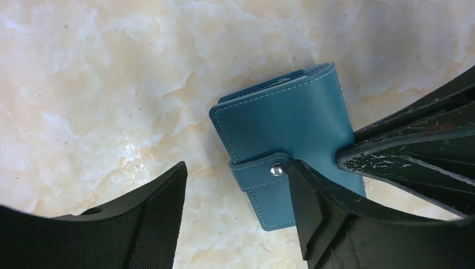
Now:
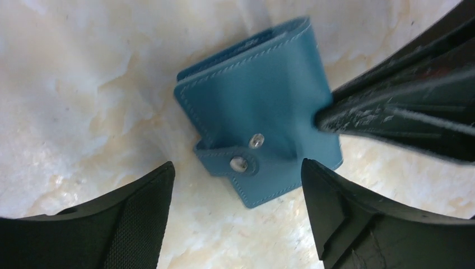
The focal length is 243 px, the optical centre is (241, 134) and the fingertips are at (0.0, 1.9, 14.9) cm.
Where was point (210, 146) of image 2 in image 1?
[236, 162]
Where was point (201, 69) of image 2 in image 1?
[237, 97]
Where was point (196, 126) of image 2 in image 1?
[224, 143]
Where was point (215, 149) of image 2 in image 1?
[242, 164]
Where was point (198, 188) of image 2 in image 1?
[227, 191]
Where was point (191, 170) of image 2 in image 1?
[224, 176]
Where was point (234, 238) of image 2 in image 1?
[255, 249]
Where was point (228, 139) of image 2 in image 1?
[252, 159]
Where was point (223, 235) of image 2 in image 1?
[245, 243]
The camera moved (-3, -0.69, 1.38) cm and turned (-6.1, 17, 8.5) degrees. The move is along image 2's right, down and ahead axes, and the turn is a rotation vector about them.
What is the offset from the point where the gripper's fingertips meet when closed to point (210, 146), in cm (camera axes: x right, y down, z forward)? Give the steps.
Match in image 1: (236, 162)
Lens distortion: small
With the camera's turn undone = (236, 162) rotated by (6.1, -17, -8.5) degrees = (164, 143)
Parallax in x = 164 - 210 = -46 px
Pixels from centre = 164 - 241 = -77 px
Depth = (focal length * move right - pixels from centre * move ahead) / parallax = (243 * (-3) - (-77) * 1.38) / (-46) = (-729 - (-106.26)) / (-46) = -622.74 / (-46) = 13.5 cm
Right of the camera = (x - centre x) * depth / focal length = (210 - 241) * 13.5 / 243 = -1.7 cm
Down from the camera = (y - centre y) * depth / focal length = (146 - 134) * 13.5 / 243 = 0.7 cm
Offset = (right, down, depth) - fingertips = (-1.7, 0.7, 13.5) - (0.0, 1.9, 14.9) = (-1.7, -1.2, -1.4) cm
Between the fingers? no
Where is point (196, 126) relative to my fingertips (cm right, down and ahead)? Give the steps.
Match in image 1: (224, 143)
Lens distortion: small
With the camera's turn undone = (224, 143) rotated by (6.1, -17, -8.5) degrees = (148, 125)
Parallax in x = 148 - 196 = -48 px
Pixels from centre = 148 - 241 = -93 px
Depth = (focal length * move right - pixels from centre * move ahead) / parallax = (243 * (-3) - (-93) * 1.38) / (-48) = (-729 - (-128.34)) / (-48) = -600.66 / (-48) = 12.5 cm
Right of the camera = (x - centre x) * depth / focal length = (196 - 241) * 12.5 / 243 = -2.3 cm
Down from the camera = (y - centre y) * depth / focal length = (126 - 134) * 12.5 / 243 = -0.4 cm
Offset = (right, down, depth) - fingertips = (-2.3, -0.4, 12.5) - (0.0, 1.9, 14.9) = (-2.3, -2.3, -2.4) cm
Between the fingers? no
